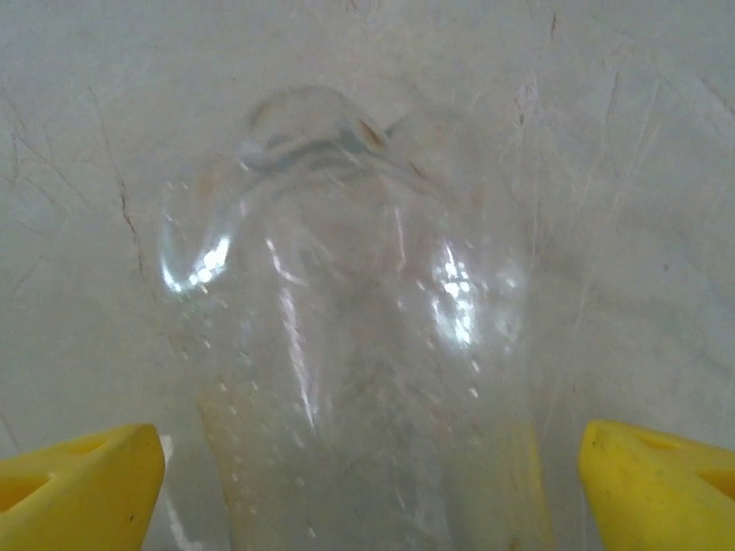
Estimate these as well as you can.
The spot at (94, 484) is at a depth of 7 centimeters.
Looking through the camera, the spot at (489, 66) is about 12 centimeters away.
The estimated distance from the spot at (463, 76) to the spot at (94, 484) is 12 centimeters.
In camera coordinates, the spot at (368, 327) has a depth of 11 centimeters.
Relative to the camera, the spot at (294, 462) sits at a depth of 11 centimeters.
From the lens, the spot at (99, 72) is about 12 centimeters away.
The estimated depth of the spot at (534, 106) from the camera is 12 centimeters.
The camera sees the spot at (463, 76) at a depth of 12 centimeters.
